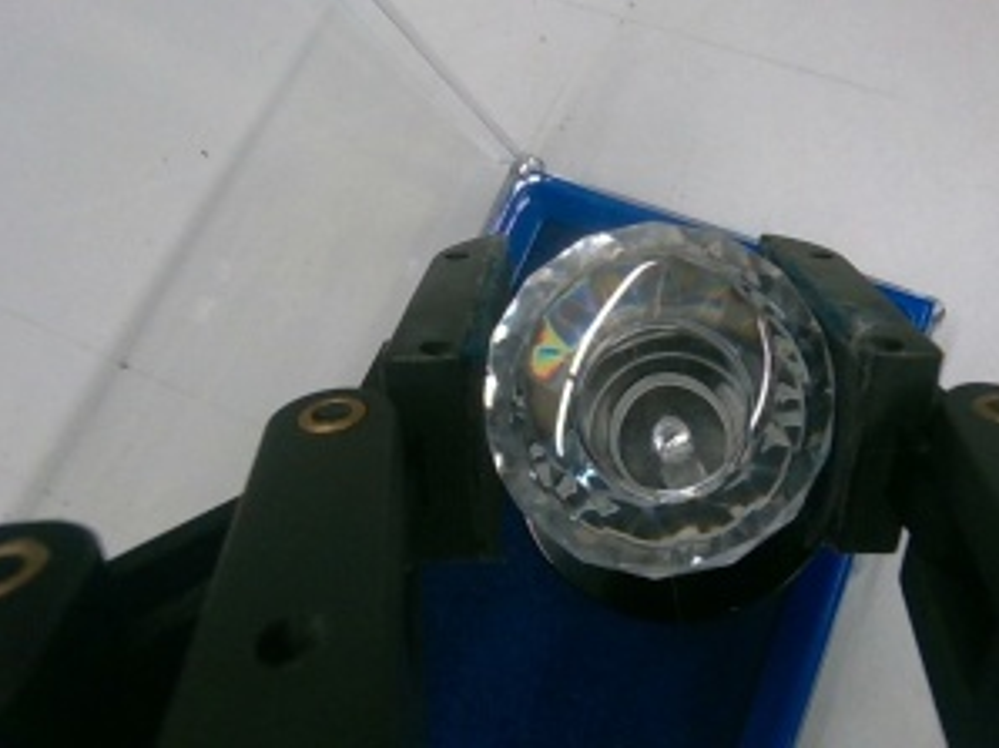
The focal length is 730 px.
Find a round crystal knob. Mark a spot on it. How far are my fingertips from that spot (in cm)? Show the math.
Where the fingertips would meet: at (629, 315), depth ≈ 10.8 cm
Round crystal knob: at (658, 390), depth ≈ 8.8 cm
Ahead = object depth − fingertip depth = 8.8 − 10.8 = -2.0 cm
Right of the fingertips ≈ 0.3 cm
Down from the fingertips ≈ 1.0 cm
Total distance = √(ahead² + right² + down²) = √((-2.0)² + 0.3² + 1.0²) = 2.3 cm
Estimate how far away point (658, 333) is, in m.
0.089
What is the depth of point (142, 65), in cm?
18.4
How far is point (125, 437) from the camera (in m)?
0.156
